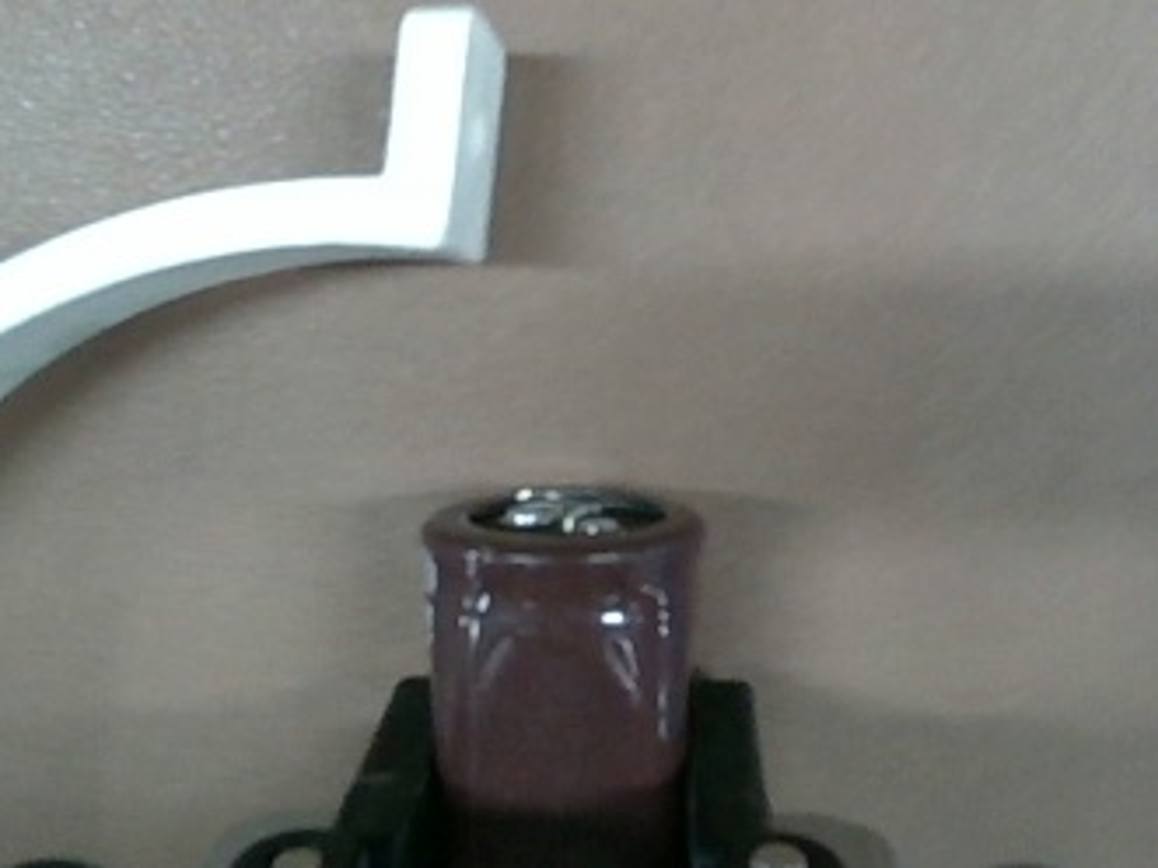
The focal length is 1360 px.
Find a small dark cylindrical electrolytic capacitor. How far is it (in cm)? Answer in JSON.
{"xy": [561, 586], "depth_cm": 13.3}
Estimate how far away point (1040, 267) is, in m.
0.163
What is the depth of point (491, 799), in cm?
13.3
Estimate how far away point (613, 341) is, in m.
0.164
